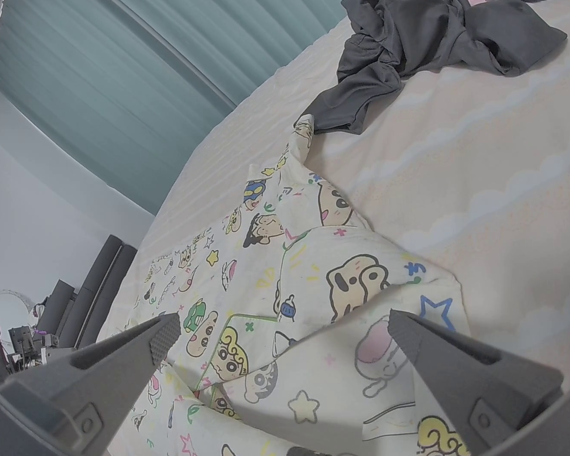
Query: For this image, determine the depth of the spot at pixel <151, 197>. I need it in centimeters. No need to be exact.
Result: Around 215cm.
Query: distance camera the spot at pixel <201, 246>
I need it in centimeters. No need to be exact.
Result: Depth: 37cm.
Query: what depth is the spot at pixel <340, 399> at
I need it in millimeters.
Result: The spot at pixel <340, 399> sits about 116mm away.
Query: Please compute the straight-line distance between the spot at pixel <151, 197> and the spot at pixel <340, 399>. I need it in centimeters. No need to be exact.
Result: Estimated: 254cm.
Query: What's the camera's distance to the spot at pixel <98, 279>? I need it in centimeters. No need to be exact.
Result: The camera is 164cm from the spot at pixel <98, 279>.
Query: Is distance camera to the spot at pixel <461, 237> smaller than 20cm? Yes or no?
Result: Yes
